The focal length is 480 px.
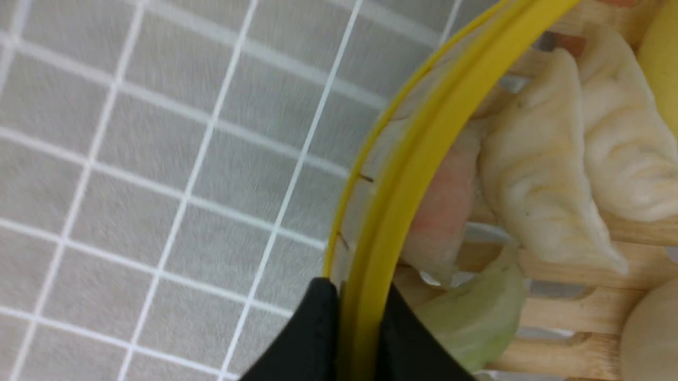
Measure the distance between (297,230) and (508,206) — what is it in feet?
0.458

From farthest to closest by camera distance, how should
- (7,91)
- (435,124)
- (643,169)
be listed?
(7,91), (643,169), (435,124)

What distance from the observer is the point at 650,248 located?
0.131 m

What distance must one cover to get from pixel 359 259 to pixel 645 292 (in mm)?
92

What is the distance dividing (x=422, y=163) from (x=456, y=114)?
0.42 inches

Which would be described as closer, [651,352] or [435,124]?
[435,124]

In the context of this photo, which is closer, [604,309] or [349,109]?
[604,309]

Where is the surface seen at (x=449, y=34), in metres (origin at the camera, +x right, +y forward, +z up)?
(0.055, 0.242, 0.082)

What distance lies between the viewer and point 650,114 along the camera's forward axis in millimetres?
113

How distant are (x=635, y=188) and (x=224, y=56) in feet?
0.592

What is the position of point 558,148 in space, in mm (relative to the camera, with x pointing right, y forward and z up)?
(50, 112, 11)

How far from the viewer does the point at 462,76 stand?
85 mm

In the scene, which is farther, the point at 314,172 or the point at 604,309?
the point at 314,172

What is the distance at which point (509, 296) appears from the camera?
11.8 cm

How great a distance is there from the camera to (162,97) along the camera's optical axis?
8.86 inches

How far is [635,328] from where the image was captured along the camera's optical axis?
5.11 inches

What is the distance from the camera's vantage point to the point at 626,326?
132mm

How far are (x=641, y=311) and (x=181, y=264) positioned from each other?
189 mm

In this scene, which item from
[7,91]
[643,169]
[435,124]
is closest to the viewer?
[435,124]

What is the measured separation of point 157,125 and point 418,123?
17.2 cm

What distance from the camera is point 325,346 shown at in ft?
0.275

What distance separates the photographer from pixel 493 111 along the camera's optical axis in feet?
0.379

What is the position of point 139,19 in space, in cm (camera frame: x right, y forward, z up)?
(-9.3, 22.0, 8.1)
